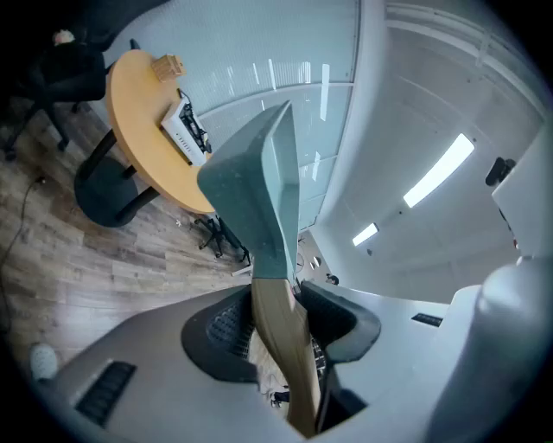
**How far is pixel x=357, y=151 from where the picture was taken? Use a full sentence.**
Pixel x=357, y=151 sits 72.7 inches from the camera.

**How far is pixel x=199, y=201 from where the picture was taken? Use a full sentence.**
Pixel x=199, y=201 sits 20.3 inches from the camera.

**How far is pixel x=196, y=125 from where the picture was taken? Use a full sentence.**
Pixel x=196, y=125 sits 20.5 inches from the camera.

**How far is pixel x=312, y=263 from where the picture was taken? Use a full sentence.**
Pixel x=312, y=263 sits 163.1 inches from the camera.

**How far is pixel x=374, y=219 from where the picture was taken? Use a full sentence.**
Pixel x=374, y=219 sits 104.0 inches from the camera.

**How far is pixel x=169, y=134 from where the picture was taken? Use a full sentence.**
Pixel x=169, y=134 sits 13.9 inches from the camera.

